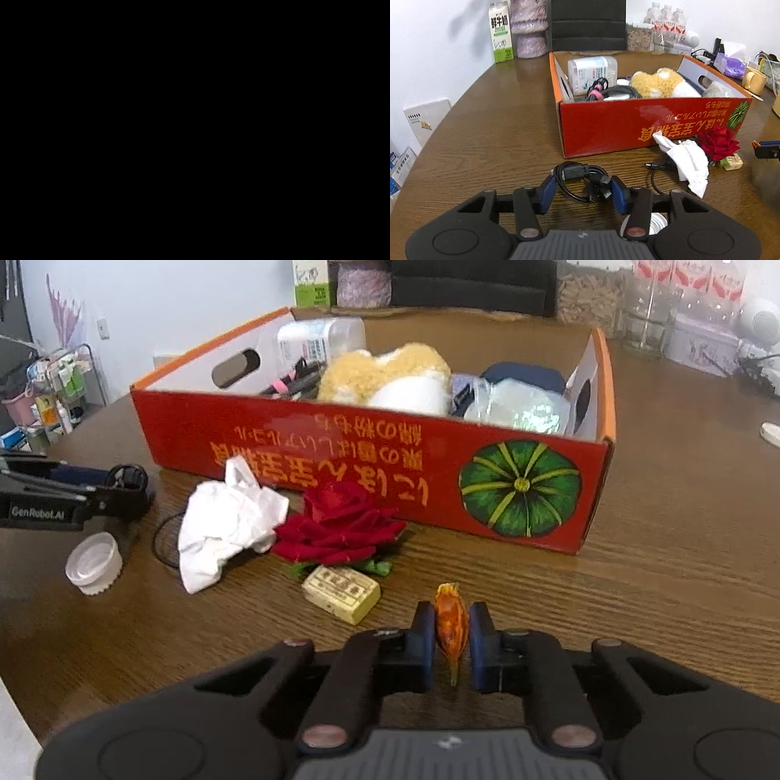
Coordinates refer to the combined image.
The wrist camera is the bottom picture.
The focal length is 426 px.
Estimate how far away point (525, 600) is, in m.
0.201
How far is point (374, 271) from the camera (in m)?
0.643
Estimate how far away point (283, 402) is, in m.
0.208
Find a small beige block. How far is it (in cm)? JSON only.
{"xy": [342, 593], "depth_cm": 18.8}
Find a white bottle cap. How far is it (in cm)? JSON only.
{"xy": [94, 562], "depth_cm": 19.2}
